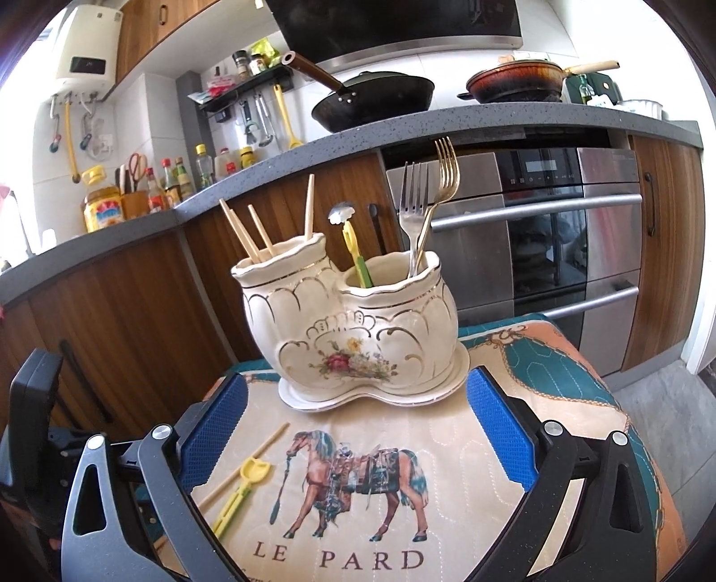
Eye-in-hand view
### distance camera the white two-pot ceramic holder located at [349, 331]
Reply in plain English.
Around 19.7 cm.

### Is the spot at [313, 479] more distant from the camera than 8 cm? (yes/no)
Yes.

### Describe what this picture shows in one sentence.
An open gripper with blue pads faces a floral white ceramic utensil holder containing forks and chopsticks on a cloth-covered surface, with a kitchen counter, pans and wooden cabinets behind it.

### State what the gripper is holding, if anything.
Nothing

### In terms of distance to the camera, which is greater: the oven located at [560, 250] or the yellow-green utensil located at [356, 257]? Reply in plain English.
The oven is deeper.

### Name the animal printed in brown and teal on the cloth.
A horse

